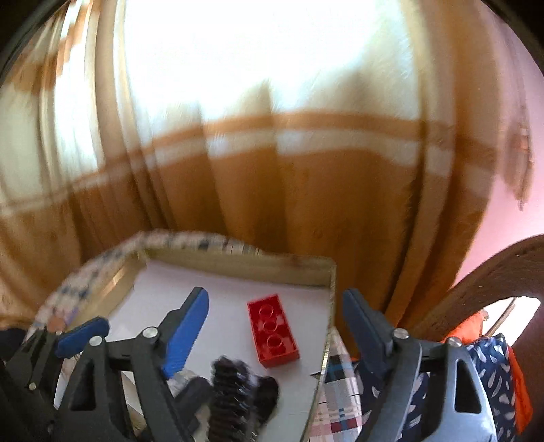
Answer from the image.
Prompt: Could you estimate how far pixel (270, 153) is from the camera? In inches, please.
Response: Depth: 15.4 inches.

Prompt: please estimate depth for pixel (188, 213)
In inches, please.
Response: Pixel (188, 213) sits about 18.8 inches away.

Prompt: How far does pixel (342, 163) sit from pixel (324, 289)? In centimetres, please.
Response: Looks like 22.9 centimetres.

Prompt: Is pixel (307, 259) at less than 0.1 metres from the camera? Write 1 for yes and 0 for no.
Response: 0

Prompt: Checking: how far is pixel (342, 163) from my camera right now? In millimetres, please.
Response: Roughly 335 millimetres from the viewpoint.

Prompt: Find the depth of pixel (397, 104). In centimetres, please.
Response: Depth: 20.5 centimetres.

